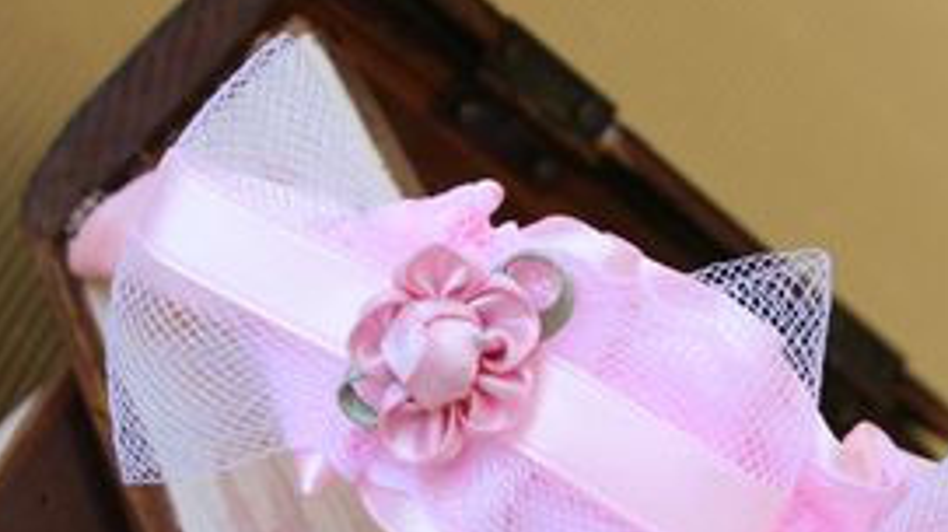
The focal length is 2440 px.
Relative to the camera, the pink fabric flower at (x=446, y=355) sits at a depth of 33.5 centimeters.
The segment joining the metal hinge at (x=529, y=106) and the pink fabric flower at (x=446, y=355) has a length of 17.7 centimeters.
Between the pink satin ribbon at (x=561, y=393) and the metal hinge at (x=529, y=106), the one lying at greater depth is the metal hinge.
